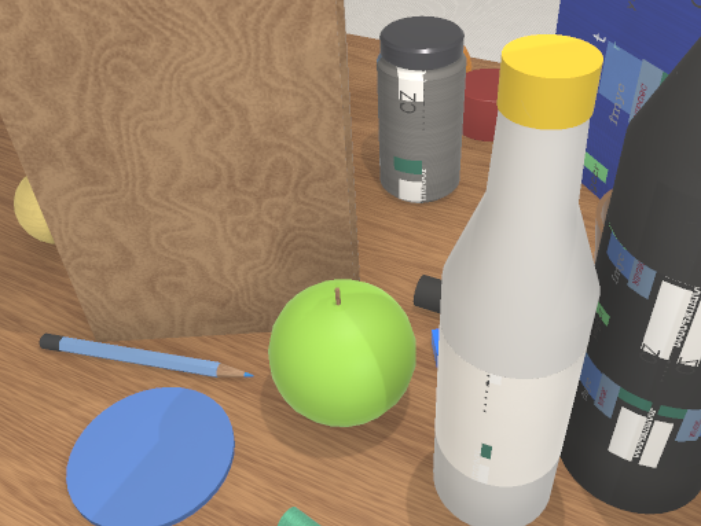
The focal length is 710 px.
depth from camera for the jar @ (421, 107)
I need it in inches.
18.9
what depth is the bottle @ (518, 294) at
I need it in inches.
9.7
How far is the jar @ (421, 107) away from the bottle @ (518, 294) (inches)?
10.3
Out of the coaster @ (150, 460) and the spot at (359, 186), which is closer in?
coaster @ (150, 460)
the spot at (307, 397) further from lens than the pencil @ (139, 356)
No
